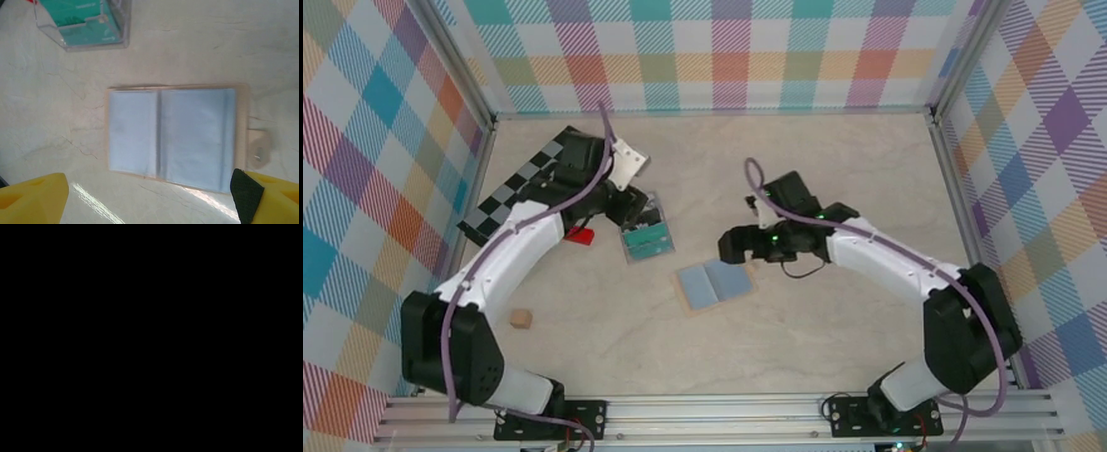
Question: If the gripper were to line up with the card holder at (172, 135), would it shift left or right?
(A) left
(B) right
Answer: B

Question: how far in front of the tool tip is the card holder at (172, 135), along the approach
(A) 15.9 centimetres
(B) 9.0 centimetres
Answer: B

